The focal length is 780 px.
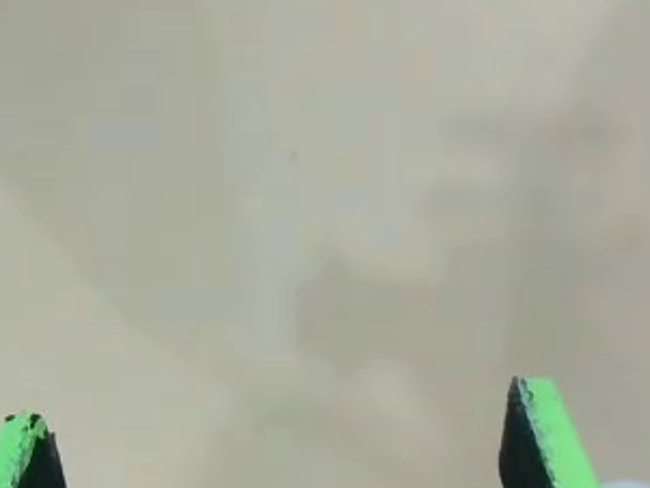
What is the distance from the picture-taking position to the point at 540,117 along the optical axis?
0.392 meters

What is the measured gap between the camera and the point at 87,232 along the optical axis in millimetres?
424

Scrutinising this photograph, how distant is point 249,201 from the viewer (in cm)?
41.3

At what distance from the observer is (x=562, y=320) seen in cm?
39.2

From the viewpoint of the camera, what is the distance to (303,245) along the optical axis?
40.9 centimetres

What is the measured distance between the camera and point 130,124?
42.0 cm

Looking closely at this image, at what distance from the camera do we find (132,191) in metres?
0.421

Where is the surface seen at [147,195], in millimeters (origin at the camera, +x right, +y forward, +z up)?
(-96, 420, 27)

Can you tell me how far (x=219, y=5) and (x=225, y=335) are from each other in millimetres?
180

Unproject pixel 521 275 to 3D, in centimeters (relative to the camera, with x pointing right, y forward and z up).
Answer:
(10.1, 39.5, -1.6)

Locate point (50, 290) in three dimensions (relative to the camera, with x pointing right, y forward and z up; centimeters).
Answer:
(-15.6, 42.8, -2.7)

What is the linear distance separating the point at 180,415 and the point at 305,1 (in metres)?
0.236

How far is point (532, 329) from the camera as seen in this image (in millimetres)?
394

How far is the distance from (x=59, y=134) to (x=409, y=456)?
10.40 inches

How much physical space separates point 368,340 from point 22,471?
0.973ft

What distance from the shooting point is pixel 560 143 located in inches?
15.38

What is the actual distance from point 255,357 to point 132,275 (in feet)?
0.269

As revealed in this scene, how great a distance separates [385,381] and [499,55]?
0.179 metres
